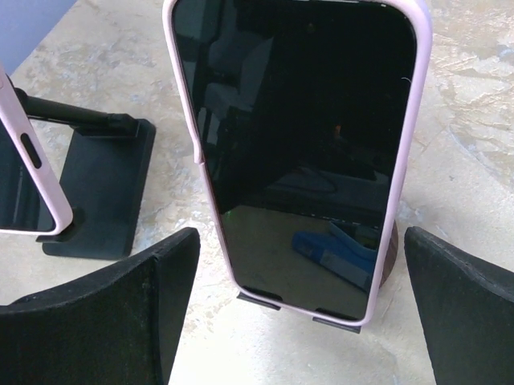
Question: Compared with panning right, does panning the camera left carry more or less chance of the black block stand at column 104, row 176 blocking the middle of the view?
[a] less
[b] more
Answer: b

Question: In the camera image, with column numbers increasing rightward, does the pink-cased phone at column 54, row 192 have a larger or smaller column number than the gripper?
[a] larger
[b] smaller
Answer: b

